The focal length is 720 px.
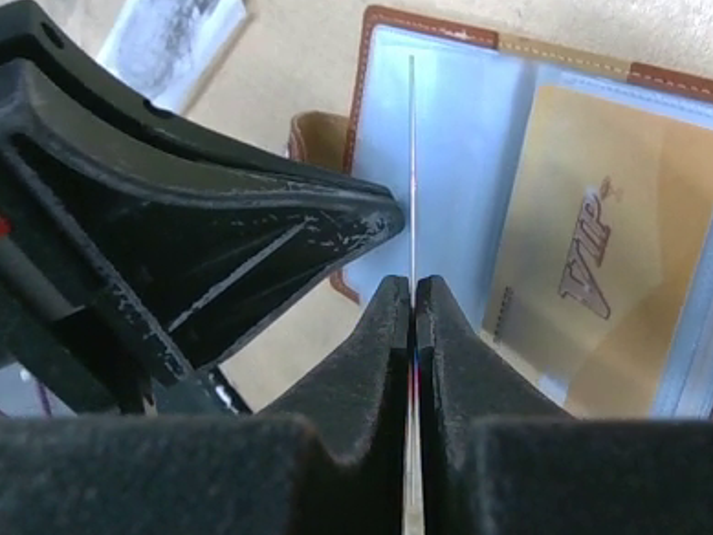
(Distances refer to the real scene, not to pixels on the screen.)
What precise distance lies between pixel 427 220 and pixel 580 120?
0.063 meters

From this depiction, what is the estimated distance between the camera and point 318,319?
0.951 ft

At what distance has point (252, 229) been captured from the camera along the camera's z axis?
8.00 inches

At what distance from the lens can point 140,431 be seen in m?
0.036

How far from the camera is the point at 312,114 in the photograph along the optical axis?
25.5 cm

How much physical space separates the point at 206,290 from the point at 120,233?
3.3cm

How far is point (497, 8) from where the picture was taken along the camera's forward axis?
0.202 meters

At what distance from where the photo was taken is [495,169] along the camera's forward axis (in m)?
0.198

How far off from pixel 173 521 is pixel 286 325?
276mm

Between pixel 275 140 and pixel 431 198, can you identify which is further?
pixel 275 140

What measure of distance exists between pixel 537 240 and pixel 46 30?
134 mm

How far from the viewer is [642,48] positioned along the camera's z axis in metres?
0.169

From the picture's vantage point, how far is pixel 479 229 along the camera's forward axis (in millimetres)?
205

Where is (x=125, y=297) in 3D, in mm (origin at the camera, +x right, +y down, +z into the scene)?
(-57, 7, 187)

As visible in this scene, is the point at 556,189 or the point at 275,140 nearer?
the point at 556,189

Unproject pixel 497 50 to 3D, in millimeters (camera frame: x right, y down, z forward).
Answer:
(41, -63, 201)

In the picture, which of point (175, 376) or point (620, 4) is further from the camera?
point (175, 376)

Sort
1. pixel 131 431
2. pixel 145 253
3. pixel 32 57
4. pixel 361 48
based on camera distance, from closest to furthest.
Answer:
pixel 131 431
pixel 32 57
pixel 145 253
pixel 361 48

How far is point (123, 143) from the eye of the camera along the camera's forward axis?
17.3 cm

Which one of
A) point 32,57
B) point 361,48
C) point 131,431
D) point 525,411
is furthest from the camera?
point 361,48

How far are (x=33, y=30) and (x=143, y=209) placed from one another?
4.8cm

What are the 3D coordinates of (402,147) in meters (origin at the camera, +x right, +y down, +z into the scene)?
(0.015, -0.038, 0.228)

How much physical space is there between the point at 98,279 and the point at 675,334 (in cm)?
13.5
